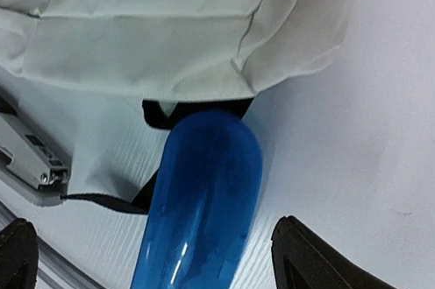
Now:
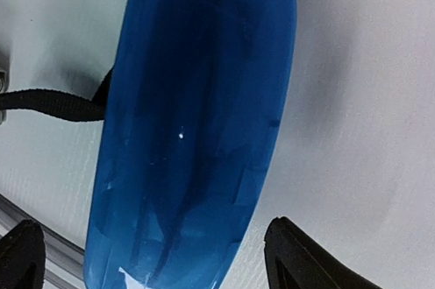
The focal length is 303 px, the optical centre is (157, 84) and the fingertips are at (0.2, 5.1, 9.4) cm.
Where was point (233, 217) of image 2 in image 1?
[217, 287]
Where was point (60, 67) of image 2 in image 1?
[109, 172]
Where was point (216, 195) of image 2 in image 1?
[206, 273]
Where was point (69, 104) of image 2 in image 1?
[118, 203]
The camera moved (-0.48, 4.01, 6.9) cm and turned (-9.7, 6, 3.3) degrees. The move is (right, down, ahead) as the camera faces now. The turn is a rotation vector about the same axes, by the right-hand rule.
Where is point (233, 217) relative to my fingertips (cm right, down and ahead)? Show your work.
Same point in image 1: (217, 287)
Lens distortion: too large to triangulate
Depth ≈ 9.7 cm
Right of the camera ≈ 2.7 cm
Down from the camera ≈ 4.7 cm
From the fingertips = (right, down, depth) - fingertips = (2.7, 4.7, 9.7) - (0.2, 5.1, 9.4) = (2.5, -0.4, 0.3) cm
Between the fingers? maybe
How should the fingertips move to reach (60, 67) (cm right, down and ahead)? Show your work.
Same point in image 1: (109, 172)
Lens distortion: too large to triangulate
Depth ≈ 15.0 cm
Right of the camera ≈ -5.0 cm
Down from the camera ≈ -0.9 cm
From the fingertips = (right, down, depth) - fingertips = (-5.0, -0.9, 15.0) - (0.2, 5.1, 9.4) = (-5.2, -6.0, 5.6) cm
Between the fingers? no
